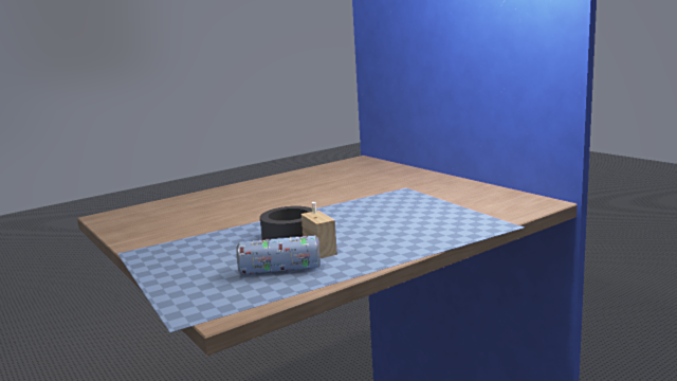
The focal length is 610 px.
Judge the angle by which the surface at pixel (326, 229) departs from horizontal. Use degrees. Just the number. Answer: 90
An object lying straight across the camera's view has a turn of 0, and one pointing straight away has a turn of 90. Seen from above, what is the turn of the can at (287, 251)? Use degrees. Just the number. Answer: 4
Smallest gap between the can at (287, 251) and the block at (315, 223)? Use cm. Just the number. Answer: 0.7
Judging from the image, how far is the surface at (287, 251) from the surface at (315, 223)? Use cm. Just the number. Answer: 8.1
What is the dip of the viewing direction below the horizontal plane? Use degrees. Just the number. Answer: 15
